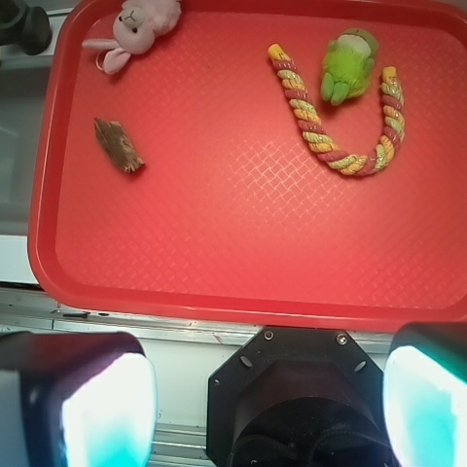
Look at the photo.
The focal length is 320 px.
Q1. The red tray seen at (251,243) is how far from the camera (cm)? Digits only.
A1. 27.8

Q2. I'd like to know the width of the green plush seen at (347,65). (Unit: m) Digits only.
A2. 0.042

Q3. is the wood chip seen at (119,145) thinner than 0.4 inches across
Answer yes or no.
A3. no

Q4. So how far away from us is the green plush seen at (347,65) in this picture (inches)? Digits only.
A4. 10.1

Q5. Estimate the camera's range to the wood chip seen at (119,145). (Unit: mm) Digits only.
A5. 273

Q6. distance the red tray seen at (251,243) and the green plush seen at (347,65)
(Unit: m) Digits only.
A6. 0.168

